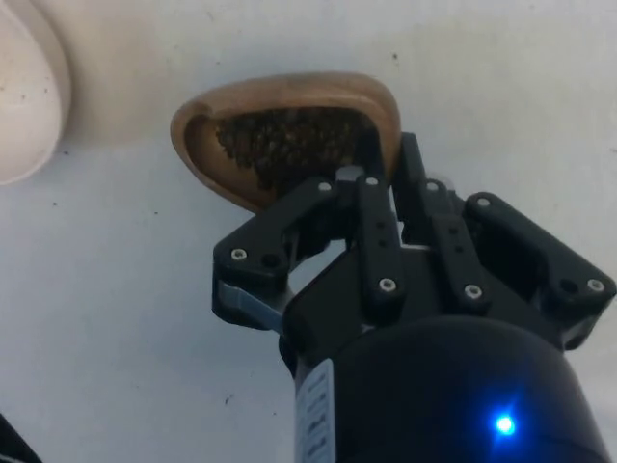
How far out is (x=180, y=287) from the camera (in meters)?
0.447

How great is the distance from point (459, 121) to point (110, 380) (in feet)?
1.232

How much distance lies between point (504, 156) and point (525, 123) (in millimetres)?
22

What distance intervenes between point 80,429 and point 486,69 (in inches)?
19.46

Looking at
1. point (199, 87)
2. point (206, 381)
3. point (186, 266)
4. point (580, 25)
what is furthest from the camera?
point (206, 381)

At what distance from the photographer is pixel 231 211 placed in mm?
399

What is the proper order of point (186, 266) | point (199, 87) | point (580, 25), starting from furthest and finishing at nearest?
1. point (186, 266)
2. point (199, 87)
3. point (580, 25)

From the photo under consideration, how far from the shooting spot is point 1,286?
473 millimetres

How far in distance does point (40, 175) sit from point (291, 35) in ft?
0.664

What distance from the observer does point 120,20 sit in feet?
1.095

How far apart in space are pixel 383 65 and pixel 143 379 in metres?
0.345

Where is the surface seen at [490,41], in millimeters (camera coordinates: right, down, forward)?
(95, -106, 312)

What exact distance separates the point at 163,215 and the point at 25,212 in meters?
0.103

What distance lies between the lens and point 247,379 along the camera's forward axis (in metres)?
0.498

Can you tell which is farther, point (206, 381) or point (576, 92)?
point (206, 381)

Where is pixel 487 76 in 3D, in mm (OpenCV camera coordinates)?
(97, -90, 322)

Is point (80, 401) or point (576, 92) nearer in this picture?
point (576, 92)

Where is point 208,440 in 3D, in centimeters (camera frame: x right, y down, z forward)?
(-9.6, 18.7, 55.6)

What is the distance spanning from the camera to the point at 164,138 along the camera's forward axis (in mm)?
373

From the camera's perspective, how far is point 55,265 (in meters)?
0.451

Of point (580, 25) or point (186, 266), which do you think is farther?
point (186, 266)

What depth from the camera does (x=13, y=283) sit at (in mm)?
469

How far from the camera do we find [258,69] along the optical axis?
13.32 inches
